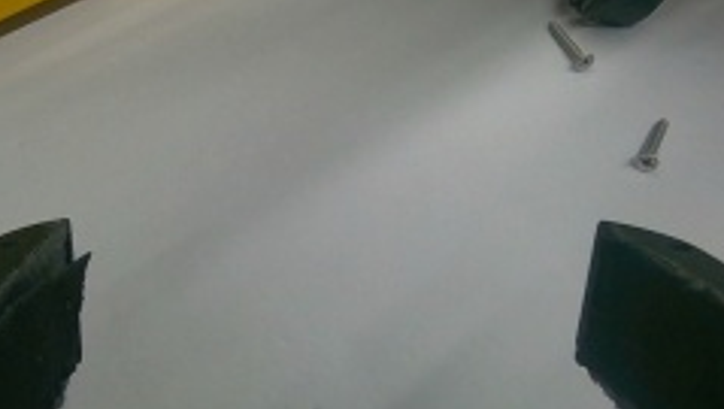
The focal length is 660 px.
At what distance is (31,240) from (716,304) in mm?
84

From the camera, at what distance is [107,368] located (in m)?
0.166

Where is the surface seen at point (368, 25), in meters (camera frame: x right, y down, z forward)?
(0.002, -0.067, 0.248)

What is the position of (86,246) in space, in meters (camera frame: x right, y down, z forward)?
(-0.081, 0.012, 0.185)

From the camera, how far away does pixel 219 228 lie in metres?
0.193

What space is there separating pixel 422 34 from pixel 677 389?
0.604 feet

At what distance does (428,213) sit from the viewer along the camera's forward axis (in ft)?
0.670

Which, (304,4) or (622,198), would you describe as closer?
(622,198)

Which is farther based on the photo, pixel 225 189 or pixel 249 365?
pixel 225 189

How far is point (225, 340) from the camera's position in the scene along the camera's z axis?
0.571 feet

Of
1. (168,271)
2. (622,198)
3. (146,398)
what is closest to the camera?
(146,398)

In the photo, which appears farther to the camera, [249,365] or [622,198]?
[622,198]

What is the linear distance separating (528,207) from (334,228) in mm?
60

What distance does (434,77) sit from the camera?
23.7 cm

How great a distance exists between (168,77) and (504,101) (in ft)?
0.382

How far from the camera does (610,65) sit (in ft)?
0.812

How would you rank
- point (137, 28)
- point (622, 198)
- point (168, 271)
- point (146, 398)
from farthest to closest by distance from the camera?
point (137, 28)
point (622, 198)
point (168, 271)
point (146, 398)

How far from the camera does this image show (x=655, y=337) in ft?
0.292

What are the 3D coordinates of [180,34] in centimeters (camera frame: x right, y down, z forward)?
(-6.7, -6.3, 23.7)

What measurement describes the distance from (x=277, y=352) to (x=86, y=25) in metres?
0.147

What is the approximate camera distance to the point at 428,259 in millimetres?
195

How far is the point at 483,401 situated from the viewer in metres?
0.173

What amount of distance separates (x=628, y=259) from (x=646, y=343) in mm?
11
